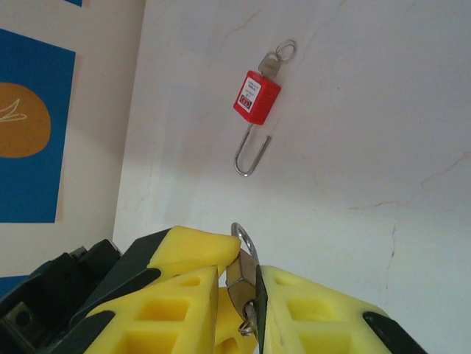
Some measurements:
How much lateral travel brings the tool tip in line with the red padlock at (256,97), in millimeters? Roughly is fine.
19 to the right
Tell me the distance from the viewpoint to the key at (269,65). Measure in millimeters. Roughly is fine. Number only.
293
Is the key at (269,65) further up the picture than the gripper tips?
yes
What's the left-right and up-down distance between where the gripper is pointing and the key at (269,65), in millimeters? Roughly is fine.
32 to the right, 42 up
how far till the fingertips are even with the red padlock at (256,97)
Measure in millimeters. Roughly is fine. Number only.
230
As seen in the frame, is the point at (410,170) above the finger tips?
yes
